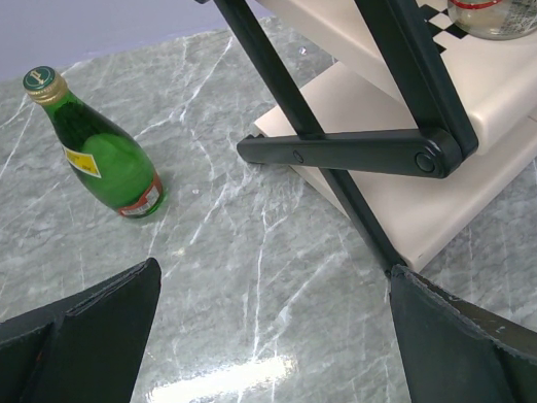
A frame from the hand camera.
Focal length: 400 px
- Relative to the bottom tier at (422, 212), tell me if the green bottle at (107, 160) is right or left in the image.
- Left
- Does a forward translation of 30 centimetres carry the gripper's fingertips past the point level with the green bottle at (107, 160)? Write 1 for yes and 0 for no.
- 1
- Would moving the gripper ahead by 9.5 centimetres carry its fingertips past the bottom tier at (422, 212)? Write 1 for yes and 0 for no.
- 0
